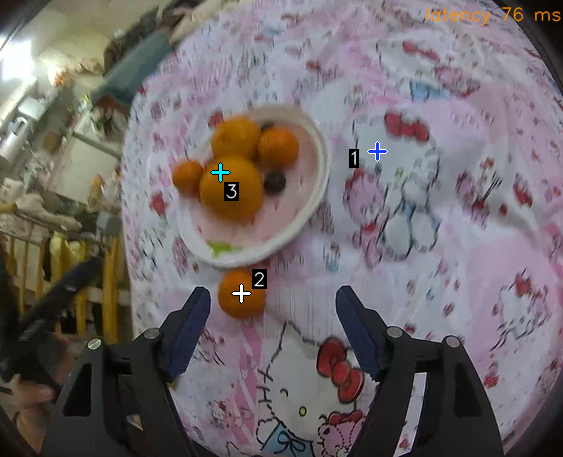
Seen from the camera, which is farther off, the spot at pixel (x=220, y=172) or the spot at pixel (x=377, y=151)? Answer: the spot at pixel (x=220, y=172)
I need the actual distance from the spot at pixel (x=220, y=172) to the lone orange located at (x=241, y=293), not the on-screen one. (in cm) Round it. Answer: 11 cm
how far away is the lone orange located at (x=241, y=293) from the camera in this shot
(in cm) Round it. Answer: 18 cm
